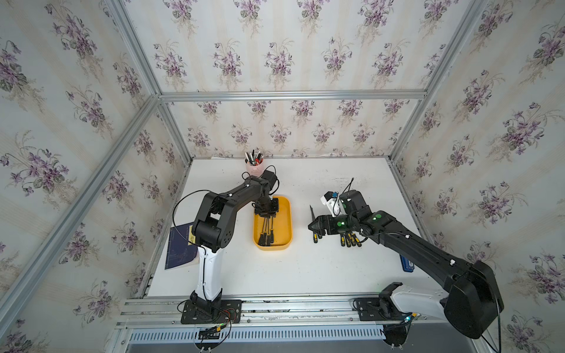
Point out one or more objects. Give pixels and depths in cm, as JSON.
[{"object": "dark blue notebook", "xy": [179, 253], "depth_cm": 87.0}, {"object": "aluminium mounting rail", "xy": [300, 311], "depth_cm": 76.3}, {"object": "pens in cup", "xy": [251, 158], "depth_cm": 109.1}]
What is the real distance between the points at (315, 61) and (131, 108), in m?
0.747
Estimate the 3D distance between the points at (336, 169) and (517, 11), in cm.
81.6
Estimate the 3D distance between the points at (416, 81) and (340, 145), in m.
0.447
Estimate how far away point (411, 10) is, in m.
0.762
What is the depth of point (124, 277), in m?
0.779
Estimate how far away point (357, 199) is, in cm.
63.4
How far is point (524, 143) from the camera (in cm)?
61.7
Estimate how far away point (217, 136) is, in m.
1.161
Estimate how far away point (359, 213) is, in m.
0.631
